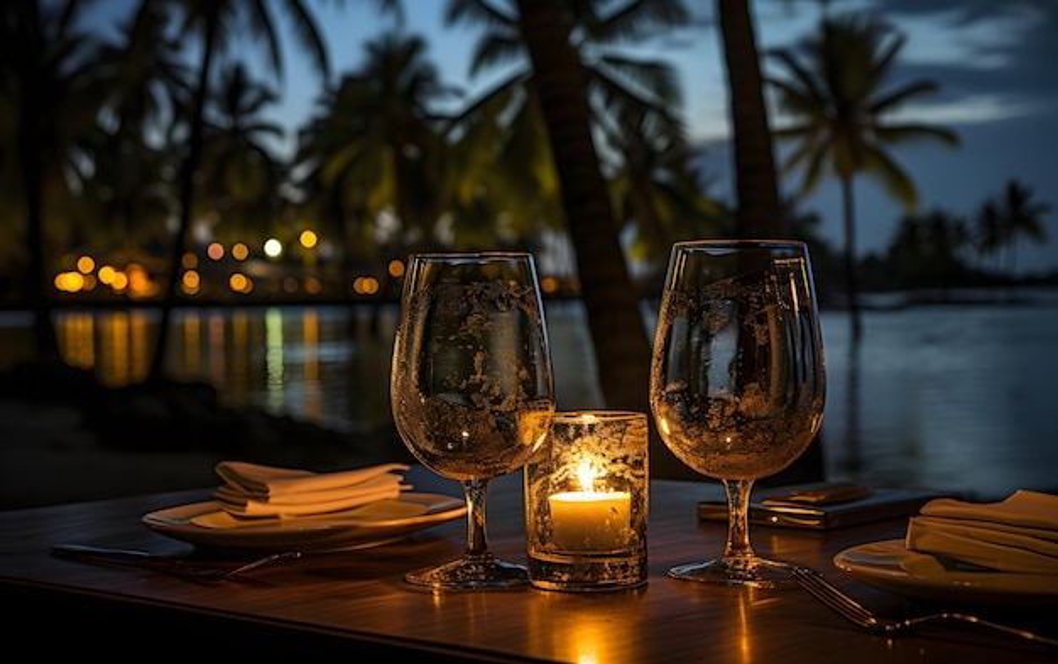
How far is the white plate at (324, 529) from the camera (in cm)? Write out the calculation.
Endpoints: (146, 526), (466, 516)
Physical span ≈ 33.1 cm
Apparent span = √((466 − 146)² + (526 − 516)²) = 320 px
Focal length ≈ 1450 px
Distance = focal length × physical span ÷ apparent span = 1450 × 33.1 ÷ 320 = 150.0 cm
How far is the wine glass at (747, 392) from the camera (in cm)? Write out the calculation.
Endpoints: (736, 239), (736, 587)
Physical span ≈ 29.5 cm
Apparent span = 587 − 239 = 348 px
Distance = focal length × physical span ÷ apparent span = 1450 × 29.5 ÷ 348 = 122.9 cm
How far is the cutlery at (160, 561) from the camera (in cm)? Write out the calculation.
Endpoints: (50, 550), (300, 558)
Physical span ≈ 25.2 cm
Apparent span = √((300 − 50)² + (558 − 550)²) = 250 px
Distance = focal length × physical span ÷ apparent span = 1450 × 25.2 ÷ 250 = 146.2 cm
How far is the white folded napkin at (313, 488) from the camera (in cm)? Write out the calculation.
Endpoints: (220, 487), (411, 488)
Physical span ≈ 20.4 cm
Apparent span = √((411 − 220)² + (488 − 487)²) = 191 px
Distance = focal length × physical span ÷ apparent span = 1450 × 20.4 ÷ 191 = 154.9 cm
